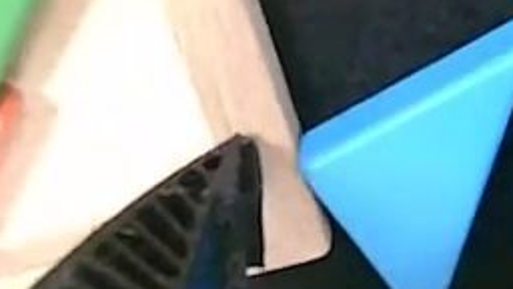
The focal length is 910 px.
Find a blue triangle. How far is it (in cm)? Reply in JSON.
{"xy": [397, 165], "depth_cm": 12.5}
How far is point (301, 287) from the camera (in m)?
0.140
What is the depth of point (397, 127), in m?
0.123
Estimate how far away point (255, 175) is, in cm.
12.4
